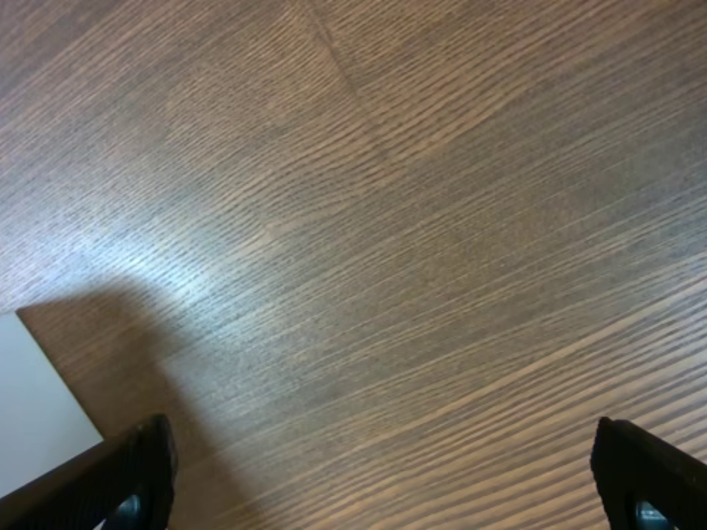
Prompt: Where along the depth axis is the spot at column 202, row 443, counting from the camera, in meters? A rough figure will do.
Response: Around 0.29 meters.

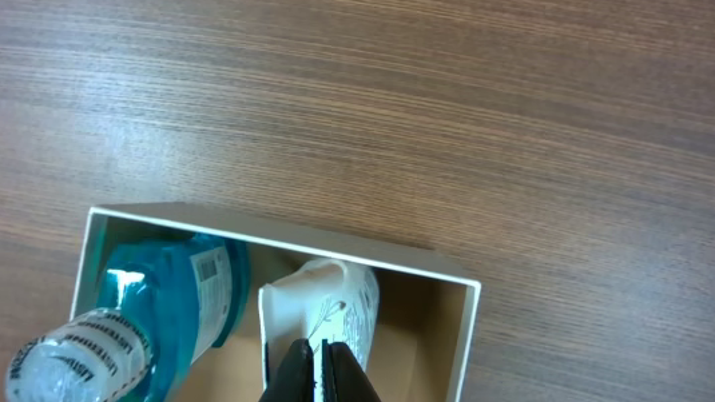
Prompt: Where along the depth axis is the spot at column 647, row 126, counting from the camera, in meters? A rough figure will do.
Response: Around 0.30 meters.

